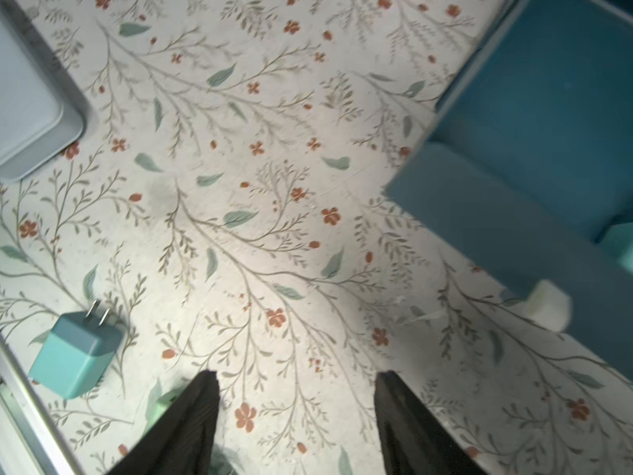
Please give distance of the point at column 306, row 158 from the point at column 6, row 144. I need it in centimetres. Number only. 26.0
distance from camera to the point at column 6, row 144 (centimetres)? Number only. 21.3
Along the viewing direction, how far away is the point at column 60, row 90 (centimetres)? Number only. 23.7
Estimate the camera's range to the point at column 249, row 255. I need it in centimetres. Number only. 23.3
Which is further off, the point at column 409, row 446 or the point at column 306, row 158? point at column 306, row 158
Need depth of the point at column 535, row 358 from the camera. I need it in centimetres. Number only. 23.2
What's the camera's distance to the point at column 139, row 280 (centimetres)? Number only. 22.3
